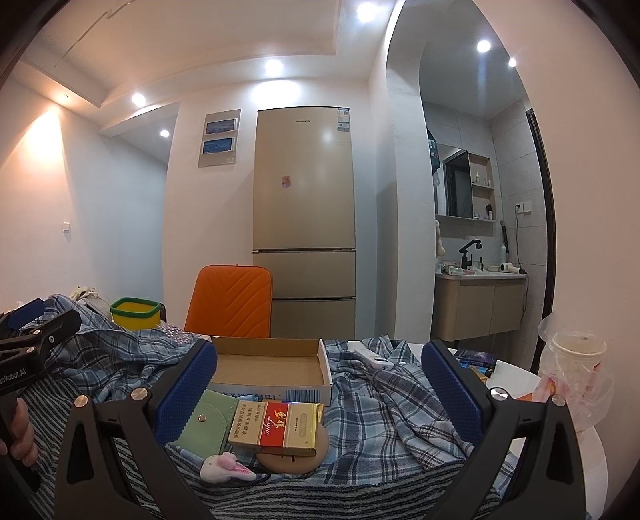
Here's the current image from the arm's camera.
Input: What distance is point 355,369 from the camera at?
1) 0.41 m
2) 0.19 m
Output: 1)
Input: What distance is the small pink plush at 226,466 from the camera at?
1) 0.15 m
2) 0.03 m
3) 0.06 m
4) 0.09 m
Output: 1)
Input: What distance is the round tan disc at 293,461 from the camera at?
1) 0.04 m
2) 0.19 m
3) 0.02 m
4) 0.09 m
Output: 2)
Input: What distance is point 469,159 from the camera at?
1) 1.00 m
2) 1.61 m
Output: 2)
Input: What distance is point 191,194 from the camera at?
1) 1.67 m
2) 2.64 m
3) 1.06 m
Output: 1)
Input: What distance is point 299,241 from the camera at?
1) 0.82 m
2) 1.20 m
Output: 2)
